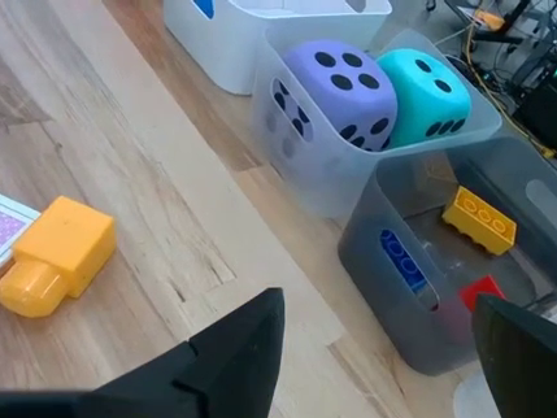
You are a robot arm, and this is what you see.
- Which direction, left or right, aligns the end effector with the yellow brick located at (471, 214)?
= right
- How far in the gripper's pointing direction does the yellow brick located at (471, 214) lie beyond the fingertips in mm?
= 268
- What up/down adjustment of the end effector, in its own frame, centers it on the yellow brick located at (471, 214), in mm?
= 60 down
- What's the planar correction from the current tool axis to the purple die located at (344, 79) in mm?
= 9 to the left, 54 up
